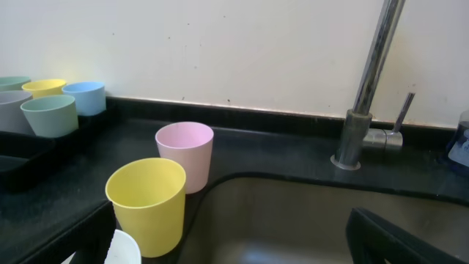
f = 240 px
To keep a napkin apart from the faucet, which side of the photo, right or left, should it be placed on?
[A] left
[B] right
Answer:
[A] left
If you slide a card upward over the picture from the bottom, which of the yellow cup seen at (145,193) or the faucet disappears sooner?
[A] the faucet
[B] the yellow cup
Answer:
[B] the yellow cup
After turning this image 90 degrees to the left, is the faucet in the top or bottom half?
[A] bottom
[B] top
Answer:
[B] top
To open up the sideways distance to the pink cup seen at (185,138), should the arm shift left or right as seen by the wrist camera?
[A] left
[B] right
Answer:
[B] right
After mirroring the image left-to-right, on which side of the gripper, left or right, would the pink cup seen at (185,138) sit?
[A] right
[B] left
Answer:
[A] right
